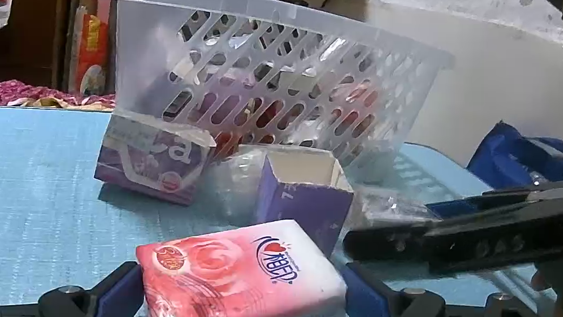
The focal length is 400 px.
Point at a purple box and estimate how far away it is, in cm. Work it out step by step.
Location: (158, 158)
Edges: (103, 140), (203, 170)
Size in the image = sqrt((203 - 103)**2 + (170 - 140)**2) = 104 px
Real size ~ 6.3 cm
Distance = focal length * real size / size in the image = 400 * 6.3 / 104 = 24.2 cm
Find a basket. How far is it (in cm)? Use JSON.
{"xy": [247, 68], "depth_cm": 25.2}
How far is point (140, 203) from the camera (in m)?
0.24
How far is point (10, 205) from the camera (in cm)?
20.7
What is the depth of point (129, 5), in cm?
21.8
